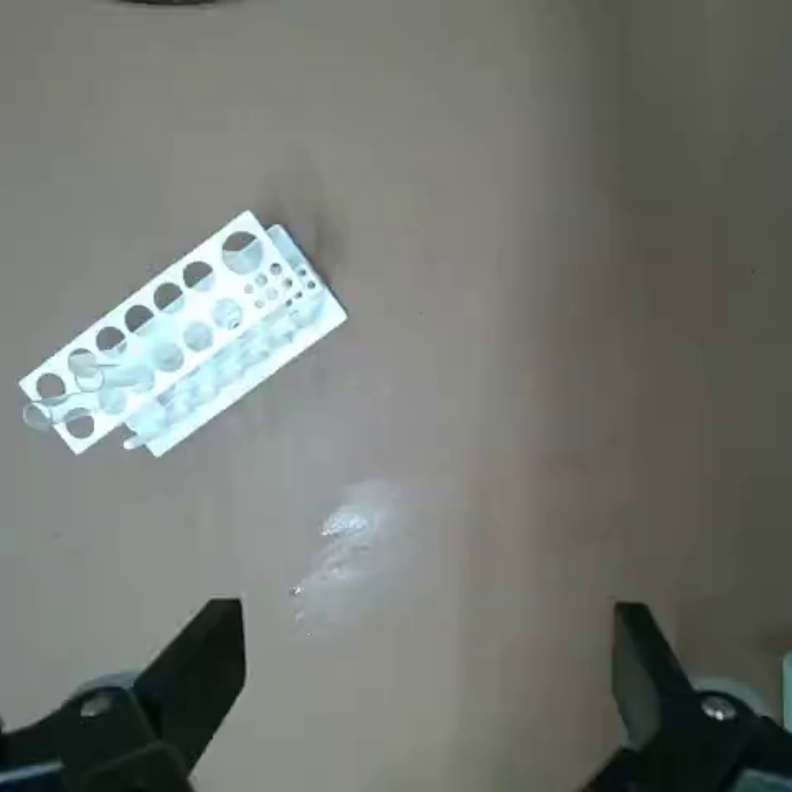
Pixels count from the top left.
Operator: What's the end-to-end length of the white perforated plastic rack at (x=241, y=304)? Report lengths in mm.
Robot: Approx. 236 mm
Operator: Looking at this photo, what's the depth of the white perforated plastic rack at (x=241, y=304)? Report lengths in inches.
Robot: Approx. 18.6 in
